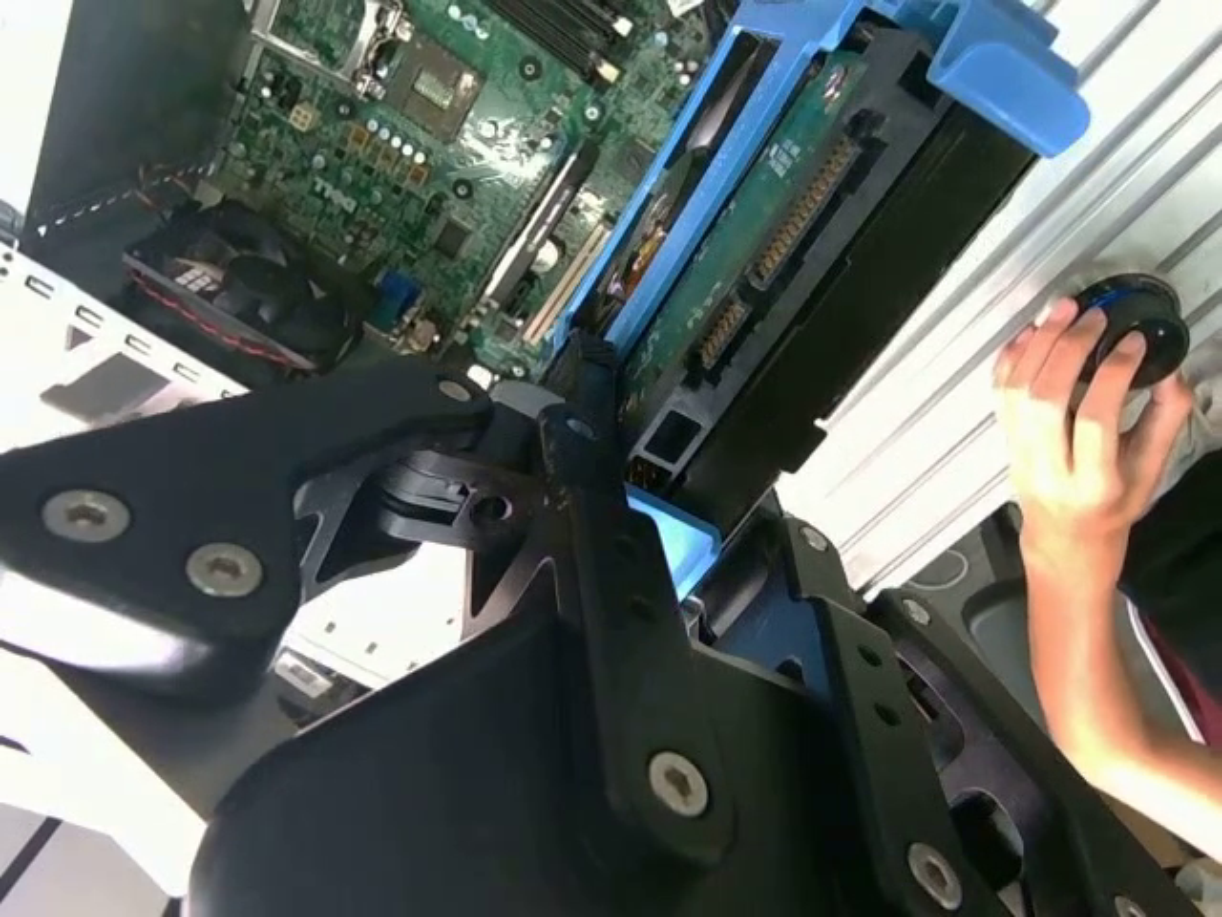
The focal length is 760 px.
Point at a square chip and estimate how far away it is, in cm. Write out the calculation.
Pixel: (434, 86)
Opposite edges: (396, 67), (470, 108)
Span in pixels = sqrt((470 - 396)^2 + (108 - 67)^2) = 85 px
Actual span ≈ 4.3 cm
Depth = focal length * actual span / span in pixels = 760 * 4.3 / 85 = 38.4 cm
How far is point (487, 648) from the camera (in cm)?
7.7
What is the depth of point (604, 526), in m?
0.091
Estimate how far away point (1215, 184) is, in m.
0.406
